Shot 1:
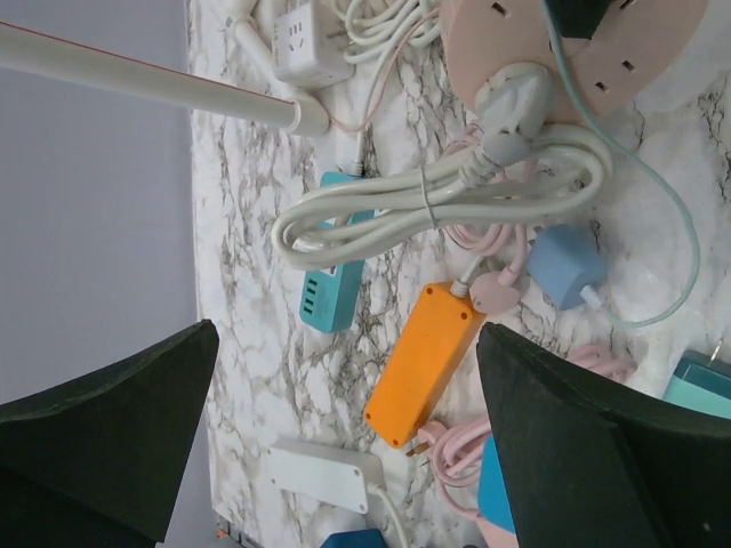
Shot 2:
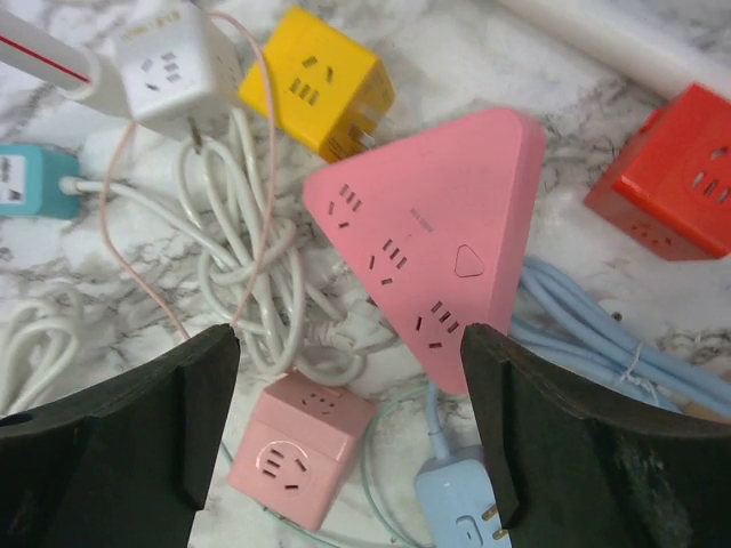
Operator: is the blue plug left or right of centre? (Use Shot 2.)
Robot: left
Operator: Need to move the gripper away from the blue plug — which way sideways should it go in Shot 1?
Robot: left
